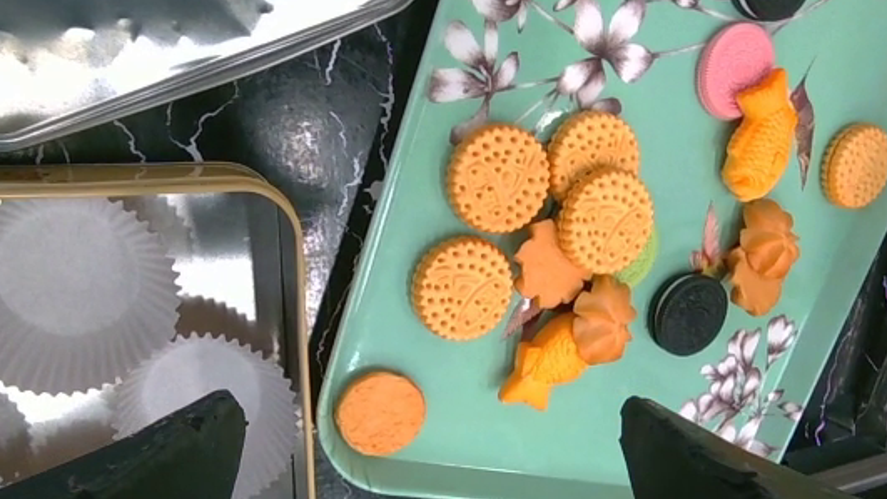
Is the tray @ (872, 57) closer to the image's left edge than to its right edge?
No
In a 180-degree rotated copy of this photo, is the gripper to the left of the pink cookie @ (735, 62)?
No
